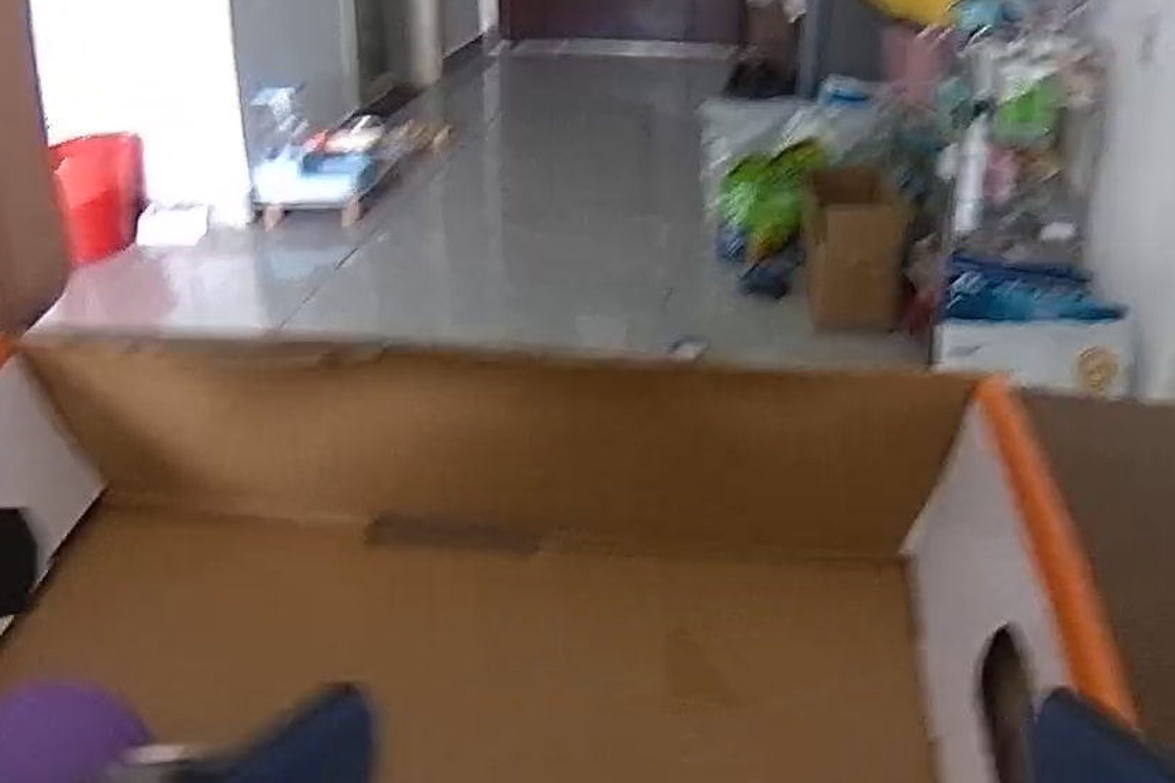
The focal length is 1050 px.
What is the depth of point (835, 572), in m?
0.33
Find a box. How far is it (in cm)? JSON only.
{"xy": [855, 216], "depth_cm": 202.8}
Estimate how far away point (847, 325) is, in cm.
214.5
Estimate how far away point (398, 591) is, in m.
0.31
